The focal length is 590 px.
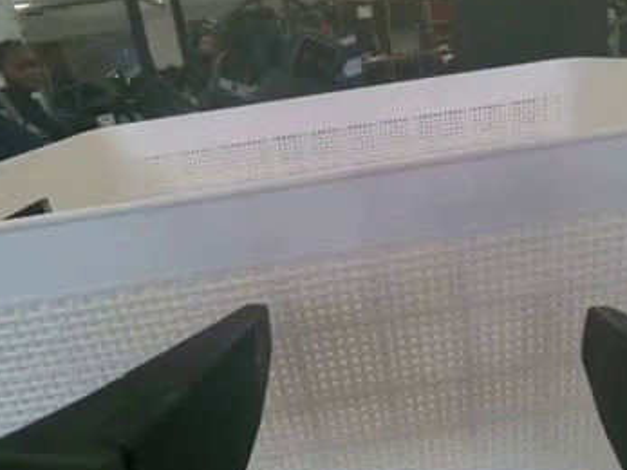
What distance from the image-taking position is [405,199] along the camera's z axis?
124mm

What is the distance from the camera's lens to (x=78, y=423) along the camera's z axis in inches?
2.62

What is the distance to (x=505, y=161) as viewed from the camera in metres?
0.12

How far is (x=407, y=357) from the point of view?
136 mm

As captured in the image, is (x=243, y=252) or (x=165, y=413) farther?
(x=243, y=252)

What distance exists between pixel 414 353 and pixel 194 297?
51 mm

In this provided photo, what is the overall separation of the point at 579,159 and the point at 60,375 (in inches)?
4.83

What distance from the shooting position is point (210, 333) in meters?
0.09

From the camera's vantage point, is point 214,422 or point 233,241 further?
point 233,241

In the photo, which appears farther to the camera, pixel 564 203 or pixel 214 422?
pixel 564 203

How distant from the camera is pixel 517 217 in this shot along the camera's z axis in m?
0.13

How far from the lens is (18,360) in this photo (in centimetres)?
13.8

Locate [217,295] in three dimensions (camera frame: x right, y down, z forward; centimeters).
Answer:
(-2.0, 1.3, 13.2)

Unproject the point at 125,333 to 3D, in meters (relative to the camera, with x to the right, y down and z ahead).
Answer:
(-0.041, 0.022, 0.135)

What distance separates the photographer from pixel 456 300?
0.13m

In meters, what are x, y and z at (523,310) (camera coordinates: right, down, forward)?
(0.049, 0.018, 0.135)

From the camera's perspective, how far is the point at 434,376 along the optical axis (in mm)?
139

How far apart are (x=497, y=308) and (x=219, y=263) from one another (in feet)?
0.21

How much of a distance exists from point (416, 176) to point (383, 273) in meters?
0.02

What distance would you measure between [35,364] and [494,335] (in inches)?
4.09

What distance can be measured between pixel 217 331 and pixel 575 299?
0.09 metres
